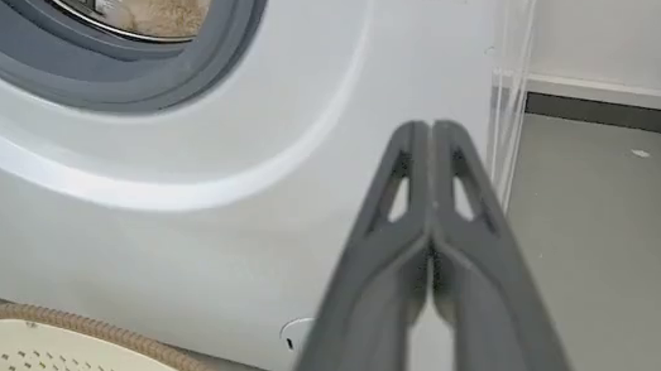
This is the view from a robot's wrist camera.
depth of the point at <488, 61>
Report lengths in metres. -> 0.323 metres
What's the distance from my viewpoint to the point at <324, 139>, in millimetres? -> 404 millimetres
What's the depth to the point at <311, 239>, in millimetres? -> 481 millimetres
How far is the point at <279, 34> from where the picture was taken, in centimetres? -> 38.9 centimetres
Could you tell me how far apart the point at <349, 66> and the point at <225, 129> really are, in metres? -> 0.125 metres
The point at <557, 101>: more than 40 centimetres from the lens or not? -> Yes
